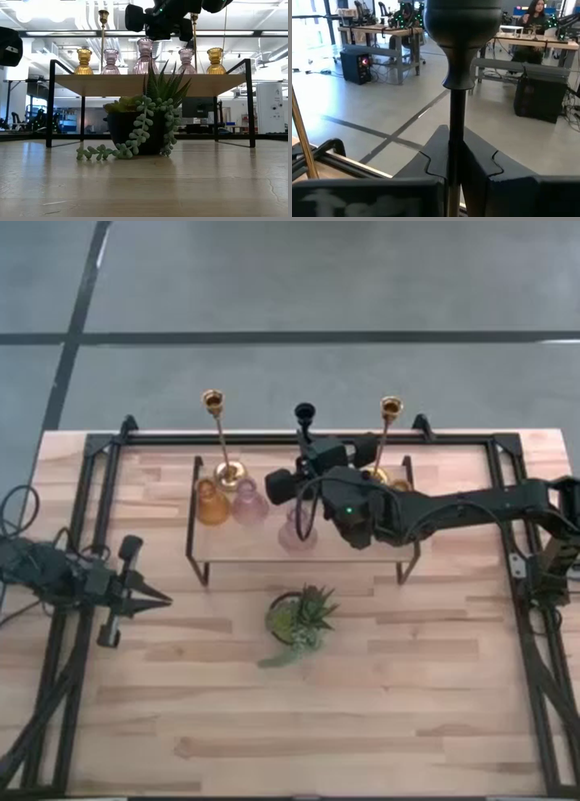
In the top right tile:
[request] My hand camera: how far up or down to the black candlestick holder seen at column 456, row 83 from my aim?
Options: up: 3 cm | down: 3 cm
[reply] up: 3 cm
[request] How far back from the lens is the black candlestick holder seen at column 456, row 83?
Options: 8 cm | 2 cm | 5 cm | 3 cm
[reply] 8 cm
